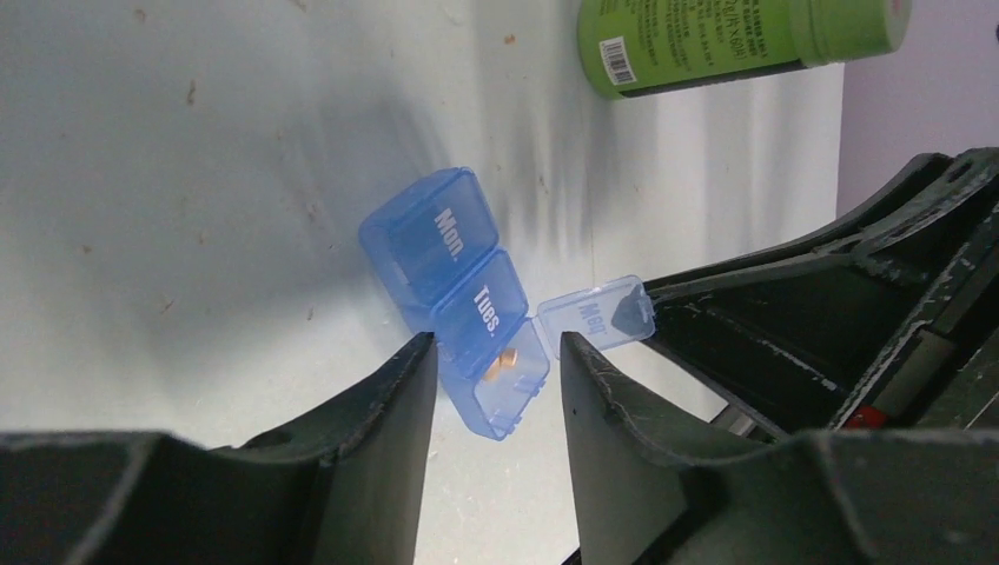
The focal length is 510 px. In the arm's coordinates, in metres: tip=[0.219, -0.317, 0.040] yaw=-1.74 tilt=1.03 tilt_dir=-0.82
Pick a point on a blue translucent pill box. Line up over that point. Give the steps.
Blue translucent pill box: pixel (428, 236)
Where the gripper would land: (475, 342)
Error right in the picture ≈ -0.017 m
Error up in the picture ≈ 0.034 m
Picture right, in the arm's axes = (cos(yaw), sin(yaw)) = (cos(-1.74), sin(-1.74)) = (-0.168, -0.986)
Picture up, in the arm's axes = (-sin(yaw), cos(yaw)) = (0.986, -0.168)
Move = error right · picture right + error up · picture up = -0.017 · (-0.168, -0.986) + 0.034 · (0.986, -0.168) = (0.036, 0.011) m
Goal = tip + move = (0.219, -0.317) + (0.036, 0.011) = (0.255, -0.306) m
Length of the move = √(0.036² + 0.011²) = 0.038 m
Lined up already (within 0.02 m)? 0.038 ≥ 0.02, so no
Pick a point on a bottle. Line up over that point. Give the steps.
Bottle: pixel (660, 46)
Where the gripper would land: (475, 342)
Error right in the picture ≈ 0.082 m
Error up in the picture ≈ 0.103 m
Picture right, in the arm's axes = (cos(yaw), sin(yaw)) = (cos(-1.74), sin(-1.74)) = (-0.168, -0.986)
Picture up, in the arm's axes = (-sin(yaw), cos(yaw)) = (0.986, -0.168)
Move = error right · picture right + error up · picture up = 0.082 · (-0.168, -0.986) + 0.103 · (0.986, -0.168) = (0.088, -0.098) m
Goal = tip + move = (0.219, -0.317) + (0.088, -0.098) = (0.307, -0.415) m
Length of the move = √(0.088² + (-0.098)²) = 0.132 m
Lined up already (within 0.02 m)? 0.132 ≥ 0.02, so no
